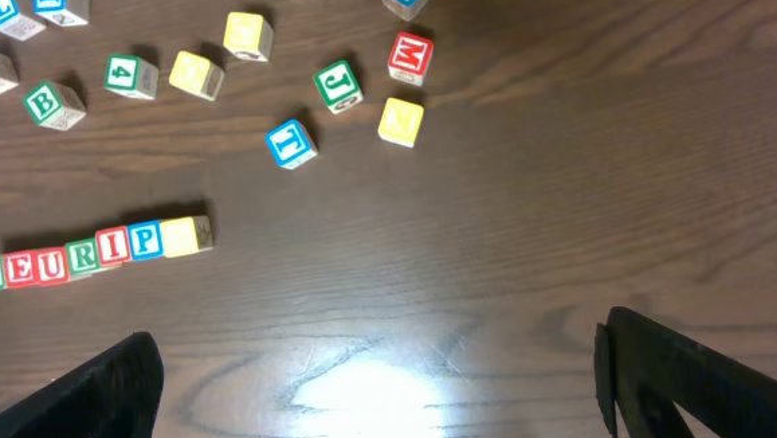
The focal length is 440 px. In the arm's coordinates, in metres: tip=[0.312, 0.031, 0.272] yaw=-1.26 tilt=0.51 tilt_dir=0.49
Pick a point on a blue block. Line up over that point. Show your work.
Blue block: pixel (144, 233)
Spot straight below the gripper: (401, 263)
Offset right in the image: about -0.217 m
Offset up in the image: about 0.022 m
Image right, in the arm's axes = (cos(yaw), sin(yaw)) = (cos(-1.26), sin(-1.26)) = (0.306, -0.952)
Image up, in the arm's axes = (-sin(yaw), cos(yaw)) = (0.952, 0.306)
Move = offset right * image right + offset up * image up = -0.217 * (0.306, -0.952) + 0.022 * (0.952, 0.306) = (-0.045, 0.213) m
Goal = tip + move = (0.312, 0.031) + (-0.045, 0.213) = (0.267, 0.244) m
Length of the move = sqrt((-0.045)^2 + 0.213^2) = 0.218 m
Lined up already (within 0.02 m)? 0.218 >= 0.02, so no
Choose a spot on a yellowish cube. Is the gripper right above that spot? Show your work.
Yellowish cube: pixel (403, 113)
Spot straight below the gripper: (401, 263)
Offset right in the image: about 0.002 m
Offset up in the image: about 0.120 m
Image right, in the arm's axes = (cos(yaw), sin(yaw)) = (cos(-1.26), sin(-1.26)) = (0.306, -0.952)
Image up, in the arm's axes = (-sin(yaw), cos(yaw)) = (0.952, 0.306)
Move = offset right * image right + offset up * image up = 0.002 * (0.306, -0.952) + 0.120 * (0.952, 0.306) = (0.115, 0.035) m
Goal = tip + move = (0.312, 0.031) + (0.115, 0.035) = (0.427, 0.066) m
Length of the move = sqrt(0.115^2 + 0.035^2) = 0.120 m
Lined up (within 0.02 m)? 0.120 >= 0.02, so no
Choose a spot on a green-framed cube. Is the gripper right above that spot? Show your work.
Green-framed cube: pixel (337, 85)
Spot straight below the gripper: (401, 263)
Offset right in the image: about -0.051 m
Offset up in the image: about 0.145 m
Image right, in the arm's axes = (cos(yaw), sin(yaw)) = (cos(-1.26), sin(-1.26)) = (0.306, -0.952)
Image up, in the arm's axes = (-sin(yaw), cos(yaw)) = (0.952, 0.306)
Move = offset right * image right + offset up * image up = -0.051 * (0.306, -0.952) + 0.145 * (0.952, 0.306) = (0.122, 0.093) m
Goal = tip + move = (0.312, 0.031) + (0.122, 0.093) = (0.434, 0.124) m
Length of the move = sqrt(0.122^2 + 0.093^2) = 0.153 m
Lined up (within 0.02 m)? 0.153 >= 0.02, so no
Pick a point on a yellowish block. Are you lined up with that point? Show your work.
Yellowish block: pixel (185, 233)
Spot straight below the gripper: (401, 263)
Offset right in the image: about -0.179 m
Offset up in the image: about 0.023 m
Image right, in the arm's axes = (cos(yaw), sin(yaw)) = (cos(-1.26), sin(-1.26)) = (0.306, -0.952)
Image up, in the arm's axes = (-sin(yaw), cos(yaw)) = (0.952, 0.306)
Move = offset right * image right + offset up * image up = -0.179 * (0.306, -0.952) + 0.023 * (0.952, 0.306) = (-0.033, 0.177) m
Goal = tip + move = (0.312, 0.031) + (-0.033, 0.177) = (0.279, 0.208) m
Length of the move = sqrt((-0.033)^2 + 0.177^2) = 0.180 m
Lined up (within 0.02 m)? 0.180 >= 0.02, so no
